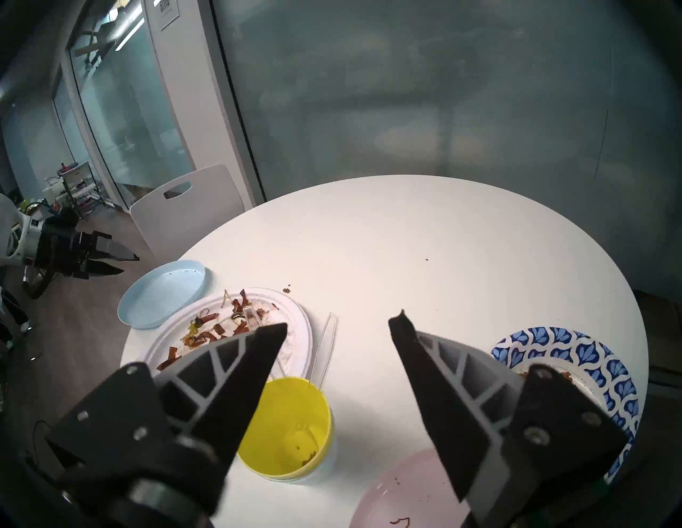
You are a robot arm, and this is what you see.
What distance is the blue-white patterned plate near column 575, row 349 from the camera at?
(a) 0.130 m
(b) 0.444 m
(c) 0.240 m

(c) 0.240 m

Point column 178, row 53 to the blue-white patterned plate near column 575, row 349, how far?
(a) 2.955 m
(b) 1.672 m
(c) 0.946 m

(b) 1.672 m

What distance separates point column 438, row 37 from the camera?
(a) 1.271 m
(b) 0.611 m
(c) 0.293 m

(b) 0.611 m

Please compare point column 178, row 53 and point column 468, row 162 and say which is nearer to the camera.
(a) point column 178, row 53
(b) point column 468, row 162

(b) point column 468, row 162

